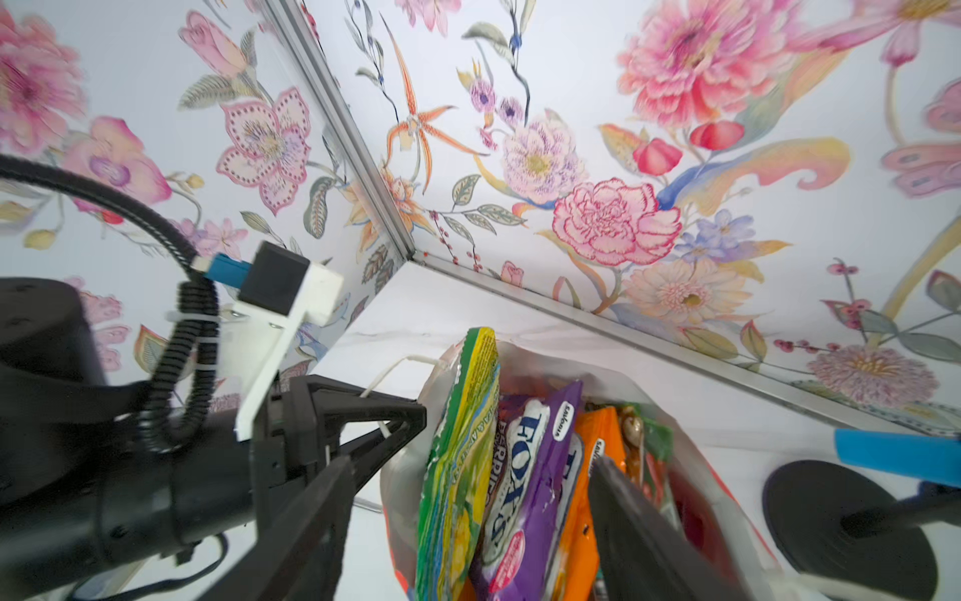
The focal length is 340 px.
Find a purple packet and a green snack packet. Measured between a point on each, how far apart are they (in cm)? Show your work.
Purple packet: pixel (508, 568), depth ~ 17.8 cm
Green snack packet: pixel (462, 447), depth ~ 18.1 cm
Offset across the image ~ 6.4 cm
Depth offset = 18.1 - 17.8 = 0.3 cm
Distance = sqrt(offset across the image**2 + depth offset**2) = sqrt(6.4**2 + 0.3**2) = 6.4 cm
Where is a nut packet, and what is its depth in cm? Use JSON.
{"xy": [575, 566], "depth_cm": 18.7}
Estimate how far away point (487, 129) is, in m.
0.440
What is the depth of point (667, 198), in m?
0.369
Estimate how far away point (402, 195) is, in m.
0.660
